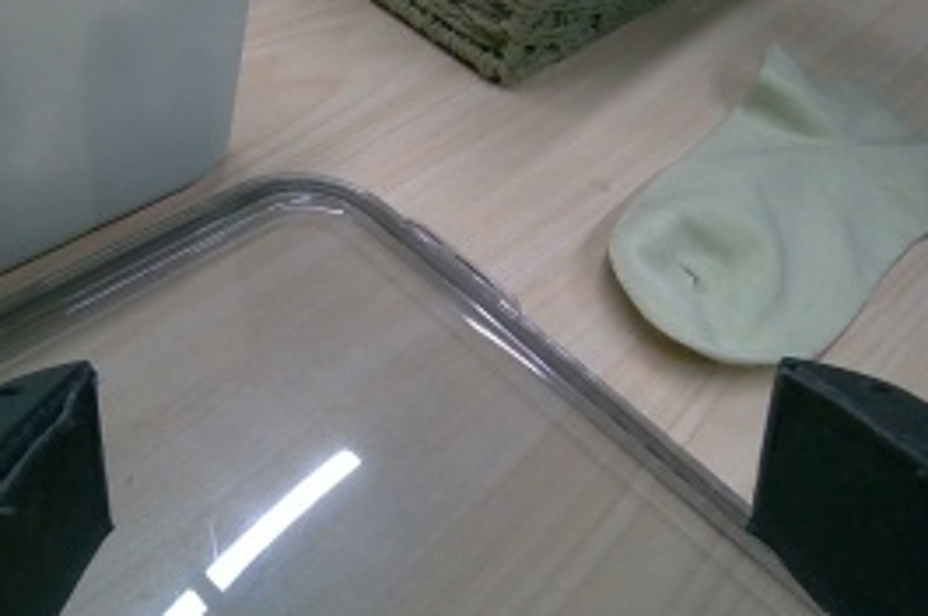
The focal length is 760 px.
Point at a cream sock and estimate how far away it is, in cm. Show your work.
Position in the image: (761, 236)
Edge pixels: (703, 145), (867, 292)
Apparent span = sqrt((867 - 703)^2 + (292 - 145)^2) = 220 px
True span ≈ 7.3 cm
Depth = focal length * true span / apparent span = 760 * 7.3 / 220 = 25.2 cm
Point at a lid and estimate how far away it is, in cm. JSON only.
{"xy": [425, 568], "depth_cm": 15.8}
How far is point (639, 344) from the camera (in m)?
0.21
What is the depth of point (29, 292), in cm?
17.9
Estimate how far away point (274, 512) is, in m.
0.16
